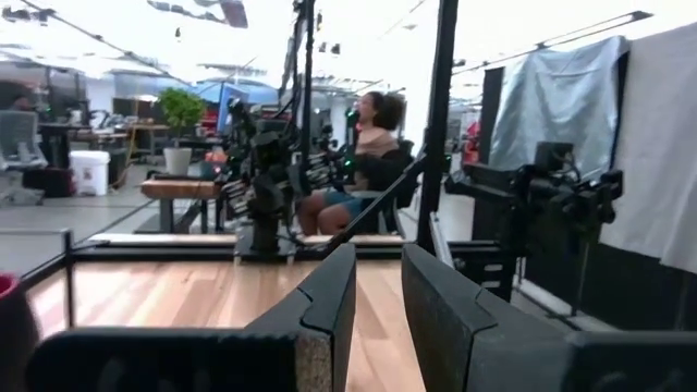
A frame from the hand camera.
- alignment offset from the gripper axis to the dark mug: 23.8cm to the left, then 10.6cm down
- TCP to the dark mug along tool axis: 9.8cm
